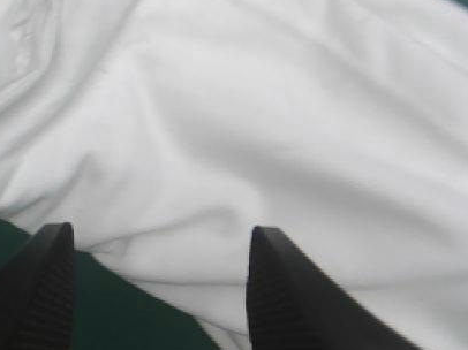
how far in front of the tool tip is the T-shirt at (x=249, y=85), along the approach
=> 0.117 metres
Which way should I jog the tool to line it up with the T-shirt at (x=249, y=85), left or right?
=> Right
